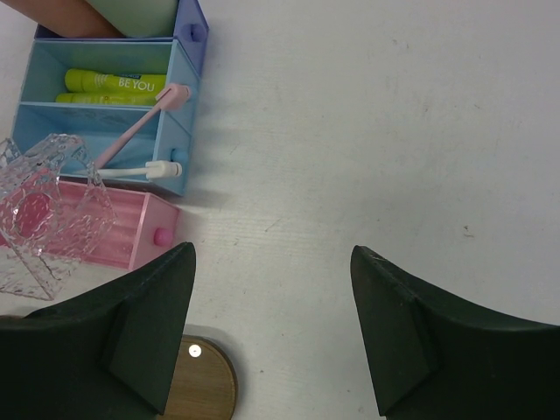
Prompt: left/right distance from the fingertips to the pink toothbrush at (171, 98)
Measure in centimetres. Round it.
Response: left: 9

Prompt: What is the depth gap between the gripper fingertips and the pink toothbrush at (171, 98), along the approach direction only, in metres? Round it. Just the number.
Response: 0.20

